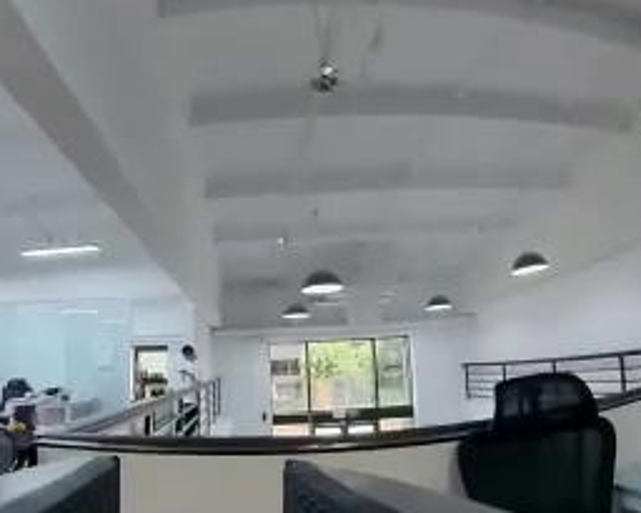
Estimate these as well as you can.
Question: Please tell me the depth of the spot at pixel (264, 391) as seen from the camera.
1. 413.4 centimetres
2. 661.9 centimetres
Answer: 2.

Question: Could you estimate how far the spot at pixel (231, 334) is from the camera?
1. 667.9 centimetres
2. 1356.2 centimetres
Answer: 1.

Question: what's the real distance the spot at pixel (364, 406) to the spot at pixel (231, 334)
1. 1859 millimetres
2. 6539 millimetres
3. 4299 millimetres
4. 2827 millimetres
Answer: 4.

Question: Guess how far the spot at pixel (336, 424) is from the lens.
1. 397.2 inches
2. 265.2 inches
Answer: 2.

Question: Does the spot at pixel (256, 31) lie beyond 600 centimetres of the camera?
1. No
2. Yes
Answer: 1.

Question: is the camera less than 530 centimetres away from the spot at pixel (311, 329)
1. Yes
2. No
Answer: 2.

